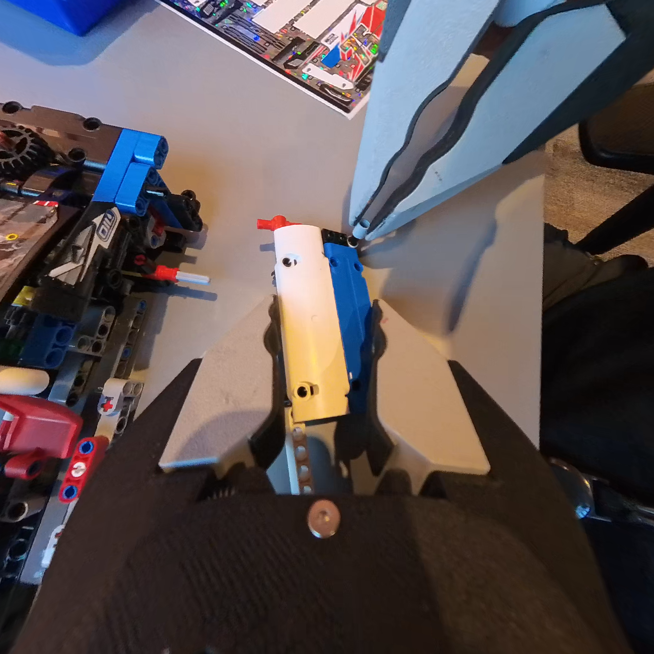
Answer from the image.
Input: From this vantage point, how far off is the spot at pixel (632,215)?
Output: 327 mm.
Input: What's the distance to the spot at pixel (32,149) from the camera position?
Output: 103 mm.
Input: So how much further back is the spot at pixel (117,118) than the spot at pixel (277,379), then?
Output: 86 mm.
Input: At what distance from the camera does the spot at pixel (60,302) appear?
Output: 86 mm.
